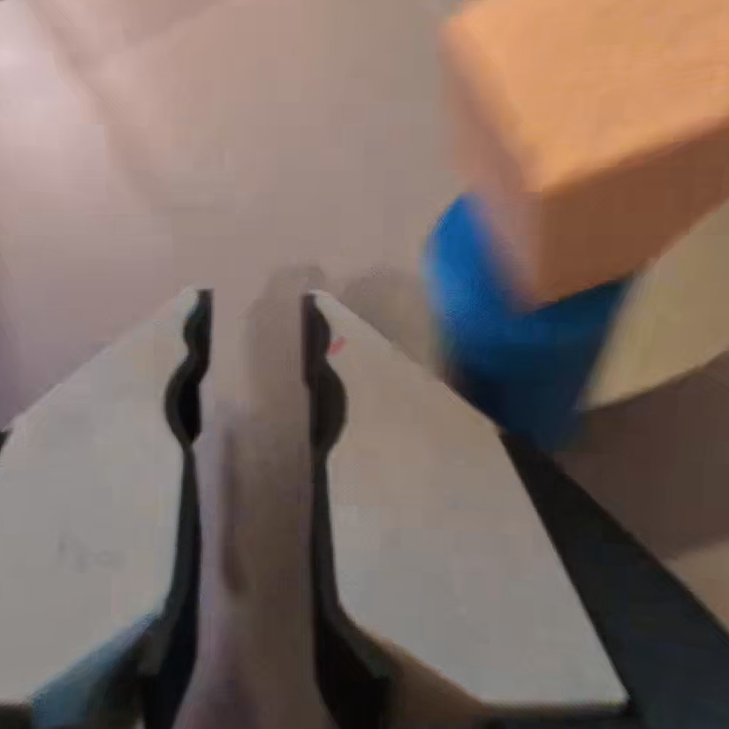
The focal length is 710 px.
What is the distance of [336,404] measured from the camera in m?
0.103

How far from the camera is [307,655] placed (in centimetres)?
15.0

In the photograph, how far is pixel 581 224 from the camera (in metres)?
0.087

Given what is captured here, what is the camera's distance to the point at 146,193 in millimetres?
203
